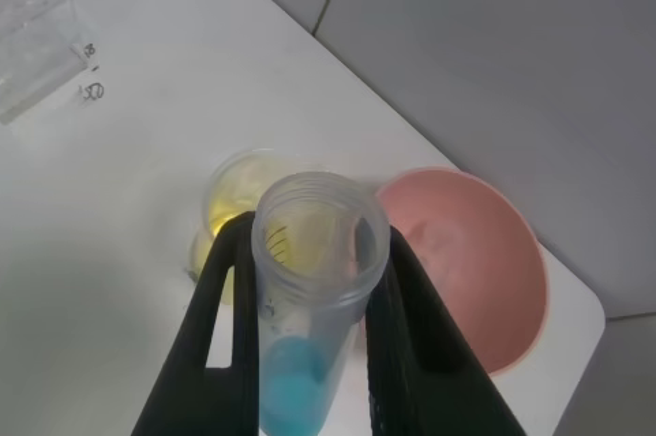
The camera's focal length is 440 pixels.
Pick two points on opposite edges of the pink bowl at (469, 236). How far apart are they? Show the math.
Physical span ≈ 14.2 cm
Edge pixels: (424, 169), (534, 340)
Span in pixels = sqrt((534 - 424)^2 + (340 - 169)^2) = 203 px
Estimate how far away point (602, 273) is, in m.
0.398
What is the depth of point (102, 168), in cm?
34.2
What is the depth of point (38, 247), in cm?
31.4
